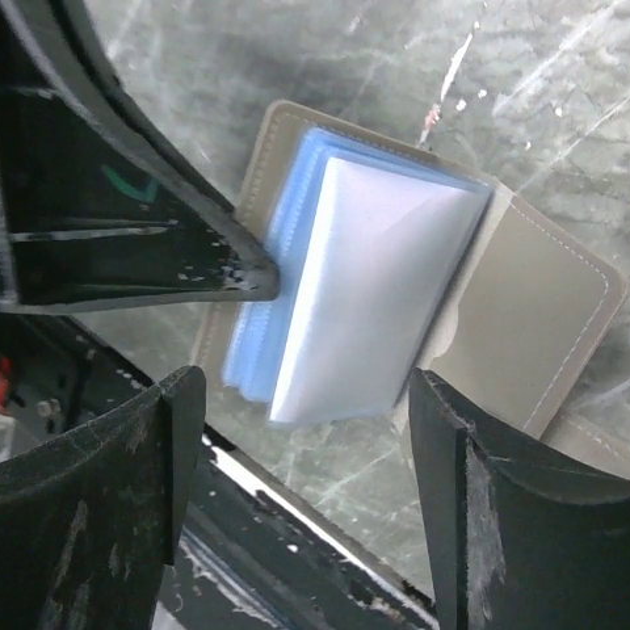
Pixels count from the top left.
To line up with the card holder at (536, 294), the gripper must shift right.
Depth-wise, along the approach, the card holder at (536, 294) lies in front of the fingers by 0.062 m.
